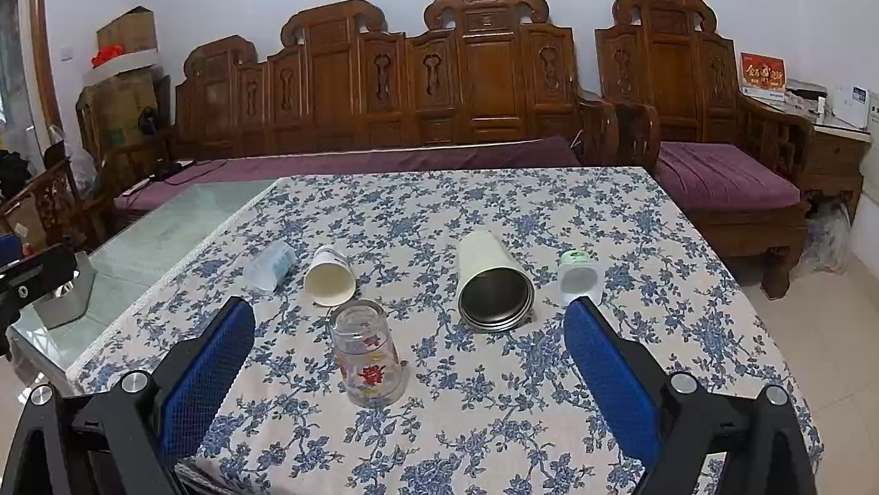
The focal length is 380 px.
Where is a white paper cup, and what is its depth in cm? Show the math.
Position in the image: (329, 275)
Endpoints: (303, 289), (350, 265)
Span in the image = sqrt((350 - 303)^2 + (289 - 265)^2) = 53 px
Physical span ≈ 7.5 cm
Distance from the camera = focal length * physical span / span in the image = 380 * 7.5 / 53 = 53.8 cm
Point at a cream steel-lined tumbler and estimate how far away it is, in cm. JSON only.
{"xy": [492, 281], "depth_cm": 45.2}
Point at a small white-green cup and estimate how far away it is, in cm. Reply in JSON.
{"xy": [580, 277], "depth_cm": 44.7}
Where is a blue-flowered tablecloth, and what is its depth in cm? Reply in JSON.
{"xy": [474, 429], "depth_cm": 31.6}
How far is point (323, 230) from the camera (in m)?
0.750
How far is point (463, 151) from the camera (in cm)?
144.7
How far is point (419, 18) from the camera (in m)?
1.559
